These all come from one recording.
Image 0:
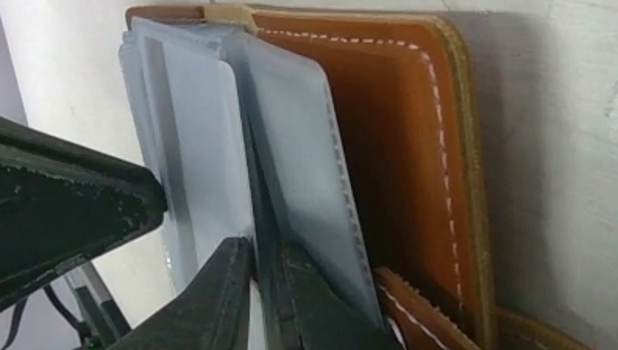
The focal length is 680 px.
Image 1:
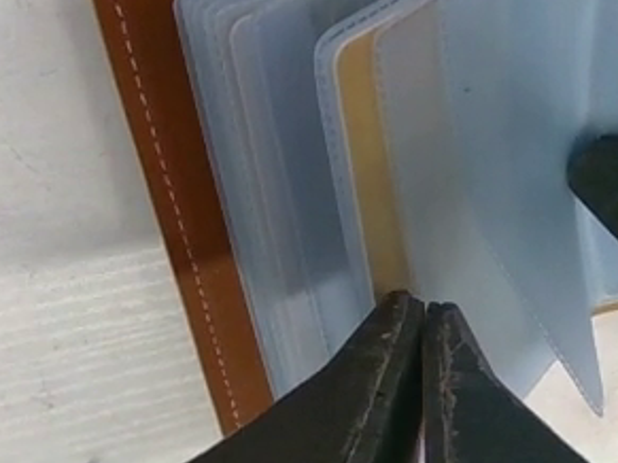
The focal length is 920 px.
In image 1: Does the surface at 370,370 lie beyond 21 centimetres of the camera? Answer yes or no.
No.
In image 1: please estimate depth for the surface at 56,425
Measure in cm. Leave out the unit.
18.7
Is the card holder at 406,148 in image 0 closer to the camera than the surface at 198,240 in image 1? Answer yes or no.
Yes.
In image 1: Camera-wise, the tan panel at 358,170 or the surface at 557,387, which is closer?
tan panel at 358,170
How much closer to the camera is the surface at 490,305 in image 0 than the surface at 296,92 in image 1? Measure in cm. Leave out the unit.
4.2
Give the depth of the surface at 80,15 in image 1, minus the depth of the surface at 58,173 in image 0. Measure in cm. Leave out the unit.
-2.8
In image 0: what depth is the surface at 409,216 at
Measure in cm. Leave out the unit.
10.7
